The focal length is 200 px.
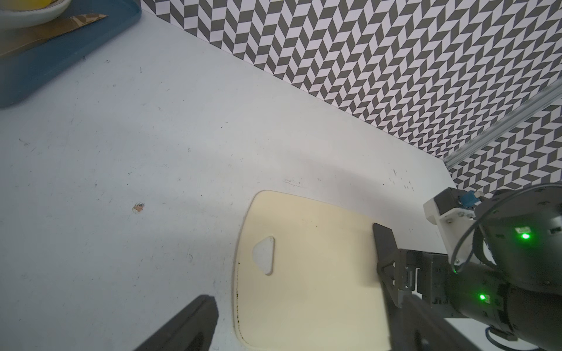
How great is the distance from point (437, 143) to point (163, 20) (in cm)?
89.0

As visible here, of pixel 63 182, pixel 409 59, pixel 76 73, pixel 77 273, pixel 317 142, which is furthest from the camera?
pixel 409 59

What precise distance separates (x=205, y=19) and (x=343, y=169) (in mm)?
424

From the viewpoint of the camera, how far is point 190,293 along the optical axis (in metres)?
0.201

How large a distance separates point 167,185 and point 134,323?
133 mm

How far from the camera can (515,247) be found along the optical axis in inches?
5.77

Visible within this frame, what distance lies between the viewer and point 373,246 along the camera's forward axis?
13.98 inches

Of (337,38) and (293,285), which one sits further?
(337,38)

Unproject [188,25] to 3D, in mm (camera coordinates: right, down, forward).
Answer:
(-216, -315, 424)

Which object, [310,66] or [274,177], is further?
[310,66]

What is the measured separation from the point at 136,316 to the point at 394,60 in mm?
656

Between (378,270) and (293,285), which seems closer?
(293,285)

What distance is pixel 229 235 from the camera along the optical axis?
0.249m

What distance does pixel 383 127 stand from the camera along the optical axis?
65.7 cm

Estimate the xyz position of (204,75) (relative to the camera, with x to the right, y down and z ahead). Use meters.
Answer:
(-0.165, -0.194, 0.386)

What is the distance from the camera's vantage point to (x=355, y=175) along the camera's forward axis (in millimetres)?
449

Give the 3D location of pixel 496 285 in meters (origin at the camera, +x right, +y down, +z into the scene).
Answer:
(0.192, 0.091, 0.180)

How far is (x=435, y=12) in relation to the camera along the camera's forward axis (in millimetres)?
427

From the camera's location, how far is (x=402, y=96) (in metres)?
0.576

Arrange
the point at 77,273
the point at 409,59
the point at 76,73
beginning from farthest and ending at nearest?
the point at 409,59, the point at 76,73, the point at 77,273

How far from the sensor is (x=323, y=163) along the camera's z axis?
41.8cm

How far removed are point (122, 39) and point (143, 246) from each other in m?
0.341

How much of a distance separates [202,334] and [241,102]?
1.253 ft
